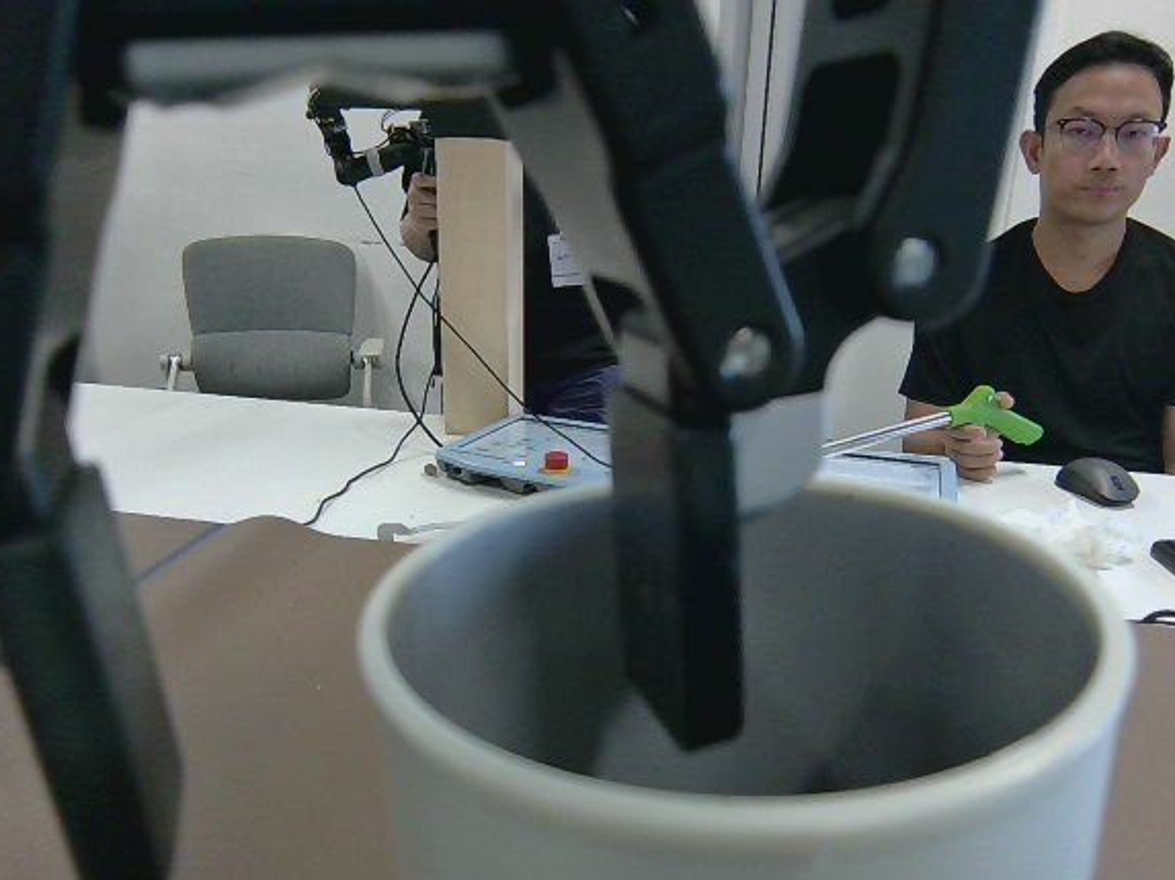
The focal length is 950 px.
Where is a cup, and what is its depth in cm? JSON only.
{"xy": [890, 829], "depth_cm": 8.3}
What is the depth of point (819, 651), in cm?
16.3
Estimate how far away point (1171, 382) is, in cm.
140.7
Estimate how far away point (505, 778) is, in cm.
9.0
